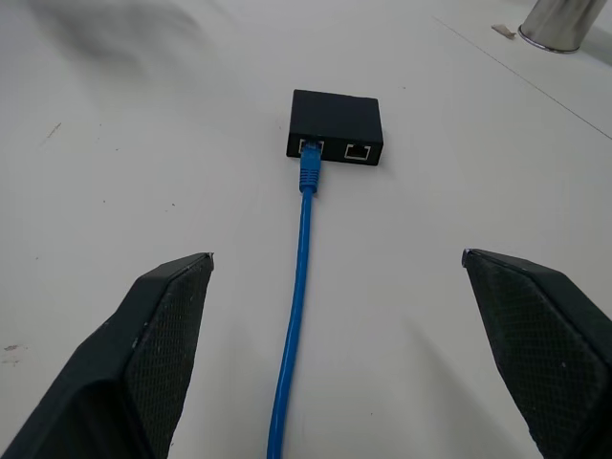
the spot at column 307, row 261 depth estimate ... 17.2 centimeters
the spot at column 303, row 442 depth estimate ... 12.8 centimeters
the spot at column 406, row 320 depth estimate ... 16.0 centimeters
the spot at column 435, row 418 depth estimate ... 13.5 centimeters
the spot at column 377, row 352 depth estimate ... 15.1 centimeters
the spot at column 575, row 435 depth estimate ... 6.1 centimeters
